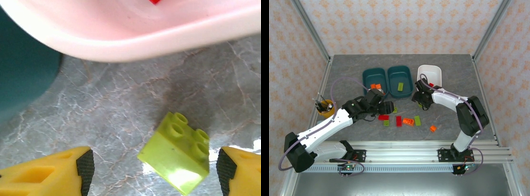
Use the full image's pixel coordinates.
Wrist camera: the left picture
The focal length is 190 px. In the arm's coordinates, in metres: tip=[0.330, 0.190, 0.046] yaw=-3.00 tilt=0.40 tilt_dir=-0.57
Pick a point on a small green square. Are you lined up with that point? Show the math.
Small green square: at (176, 153)
Going straight down, the gripper lands at: (155, 154)
Error right in the image ≈ 0.011 m
Error up in the image ≈ 0.002 m
Image right, in the arm's axes = (cos(yaw), sin(yaw)) = (cos(-3.00), sin(-3.00)) = (-0.990, -0.141)
Image up, in the arm's axes = (-sin(yaw), cos(yaw)) = (0.141, -0.990)
Move = error right * image right + error up * image up = 0.011 * (-0.990, -0.141) + 0.002 * (0.141, -0.990) = (-0.011, -0.004) m
Target = tip + move = (0.330, 0.190) + (-0.011, -0.004) = (0.319, 0.186) m
Length of the move = sqrt((-0.011)^2 + (-0.004)^2) = 0.012 m
Lined up (within 0.02 m)? 0.012 < 0.02, so yes
